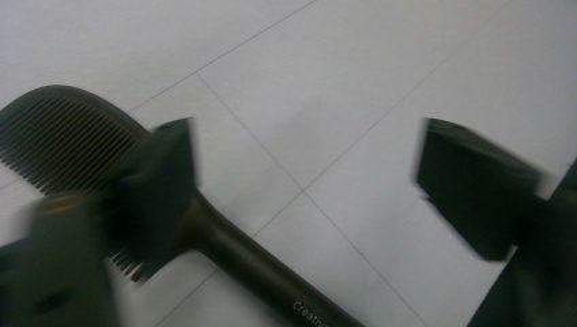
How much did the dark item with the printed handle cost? Can't tell from the photo
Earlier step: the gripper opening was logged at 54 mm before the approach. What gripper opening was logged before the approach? 54 mm
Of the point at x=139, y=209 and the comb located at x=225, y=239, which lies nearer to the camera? The point at x=139, y=209.
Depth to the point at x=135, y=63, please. 0.167 metres.
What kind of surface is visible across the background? A pale surface with thin dark lines
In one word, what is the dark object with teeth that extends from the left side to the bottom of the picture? Comb
